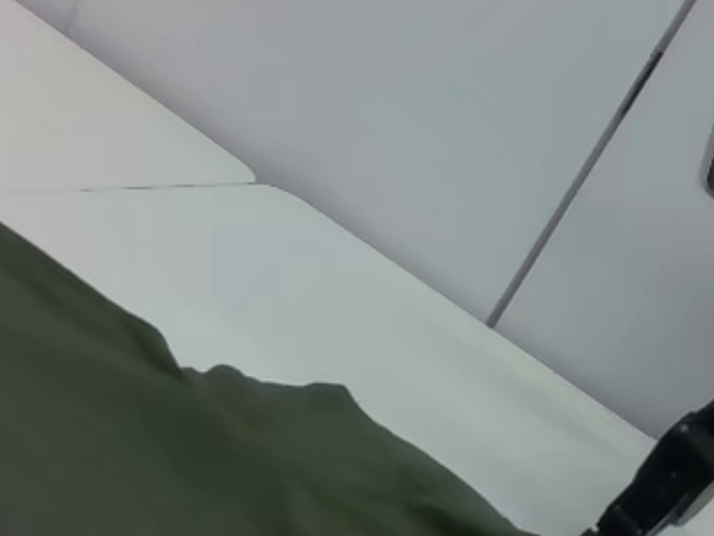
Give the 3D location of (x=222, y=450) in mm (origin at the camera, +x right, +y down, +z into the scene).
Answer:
(-52, 71, 535)

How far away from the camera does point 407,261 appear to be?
0.918 m

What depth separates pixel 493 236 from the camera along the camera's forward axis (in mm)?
892

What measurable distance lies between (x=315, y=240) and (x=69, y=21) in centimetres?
27.3

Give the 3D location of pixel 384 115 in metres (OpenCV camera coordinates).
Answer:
(0.018, -0.100, 0.914)

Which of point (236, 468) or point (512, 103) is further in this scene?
point (512, 103)

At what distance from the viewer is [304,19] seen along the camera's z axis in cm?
93.1

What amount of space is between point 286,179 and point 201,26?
0.396 ft

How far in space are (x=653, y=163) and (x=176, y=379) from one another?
0.388 meters

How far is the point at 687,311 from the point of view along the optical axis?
0.848m

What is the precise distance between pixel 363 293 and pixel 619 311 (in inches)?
6.43

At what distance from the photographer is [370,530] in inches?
21.09

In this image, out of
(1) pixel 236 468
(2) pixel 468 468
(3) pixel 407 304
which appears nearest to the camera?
(1) pixel 236 468

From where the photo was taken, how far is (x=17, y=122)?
78.8cm

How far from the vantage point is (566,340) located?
879 millimetres

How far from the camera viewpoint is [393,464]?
59.8 centimetres

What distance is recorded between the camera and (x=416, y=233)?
0.914 m

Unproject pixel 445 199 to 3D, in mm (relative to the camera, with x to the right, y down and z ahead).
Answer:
(58, -44, 903)

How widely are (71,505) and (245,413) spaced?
0.416ft

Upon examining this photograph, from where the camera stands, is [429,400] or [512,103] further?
[512,103]

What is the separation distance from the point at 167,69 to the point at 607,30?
0.310 metres

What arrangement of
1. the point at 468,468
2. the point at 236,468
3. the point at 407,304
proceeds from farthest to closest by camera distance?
1. the point at 407,304
2. the point at 468,468
3. the point at 236,468

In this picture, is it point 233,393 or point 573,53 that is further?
point 573,53
